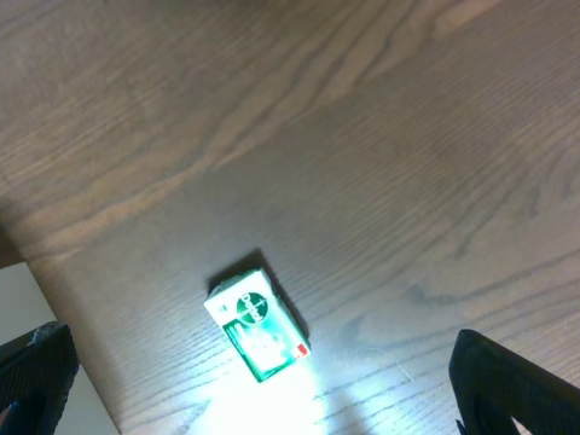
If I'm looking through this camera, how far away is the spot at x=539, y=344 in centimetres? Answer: 37.8 cm
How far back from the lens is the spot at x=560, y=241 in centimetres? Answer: 37.1 cm
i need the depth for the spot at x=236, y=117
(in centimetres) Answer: 34.1 cm
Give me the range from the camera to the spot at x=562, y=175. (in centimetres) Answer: 36.6 cm
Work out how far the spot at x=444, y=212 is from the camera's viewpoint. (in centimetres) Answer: 36.1 cm
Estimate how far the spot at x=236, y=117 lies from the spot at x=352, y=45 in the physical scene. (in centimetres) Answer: 11.8 cm
